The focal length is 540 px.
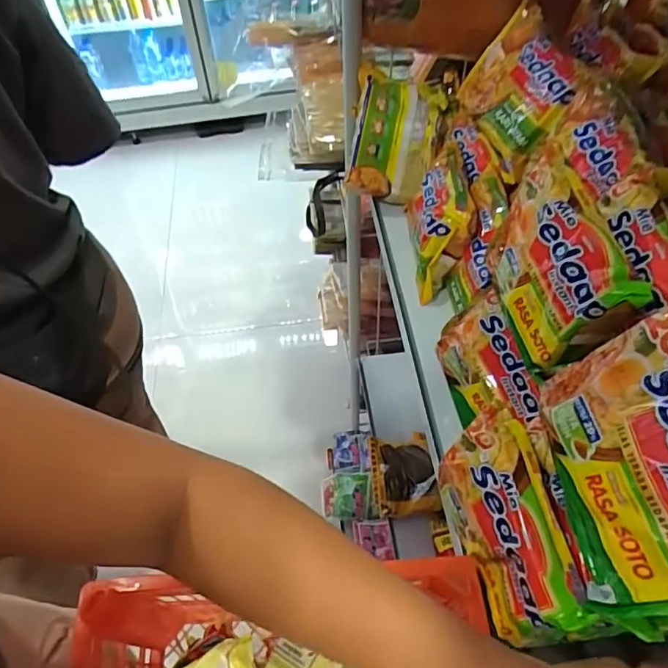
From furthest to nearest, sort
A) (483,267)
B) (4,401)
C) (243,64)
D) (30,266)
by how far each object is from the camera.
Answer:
1. (243,64)
2. (30,266)
3. (483,267)
4. (4,401)

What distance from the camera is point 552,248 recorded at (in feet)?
1.181

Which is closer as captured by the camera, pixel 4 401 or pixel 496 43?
pixel 4 401

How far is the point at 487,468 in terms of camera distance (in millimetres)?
350

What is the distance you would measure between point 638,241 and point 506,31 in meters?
0.332

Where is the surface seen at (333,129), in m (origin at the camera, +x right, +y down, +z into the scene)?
(-0.002, -0.309, 0.819)

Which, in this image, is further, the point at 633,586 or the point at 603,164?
the point at 603,164

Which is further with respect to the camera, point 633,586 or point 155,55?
point 155,55

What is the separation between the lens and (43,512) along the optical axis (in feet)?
0.781

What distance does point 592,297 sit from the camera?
32.9 cm

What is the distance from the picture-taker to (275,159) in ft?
3.399

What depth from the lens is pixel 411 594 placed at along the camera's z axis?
28.5 cm

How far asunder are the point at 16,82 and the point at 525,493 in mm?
561

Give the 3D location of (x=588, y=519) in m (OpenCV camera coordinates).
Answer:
(0.137, 0.101, 0.295)

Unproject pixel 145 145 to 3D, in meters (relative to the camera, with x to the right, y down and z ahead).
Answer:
(-0.846, -0.842, 2.376)

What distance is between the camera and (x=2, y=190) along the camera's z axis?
0.506 m

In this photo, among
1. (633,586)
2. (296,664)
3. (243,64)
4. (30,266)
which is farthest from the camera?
(243,64)

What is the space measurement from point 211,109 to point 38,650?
2.211 meters

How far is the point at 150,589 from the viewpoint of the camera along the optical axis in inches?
14.89

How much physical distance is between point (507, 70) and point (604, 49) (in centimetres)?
8.9

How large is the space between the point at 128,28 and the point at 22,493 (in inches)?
100.03

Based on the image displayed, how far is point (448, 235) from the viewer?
49.4 cm

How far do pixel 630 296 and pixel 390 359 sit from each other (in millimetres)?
690
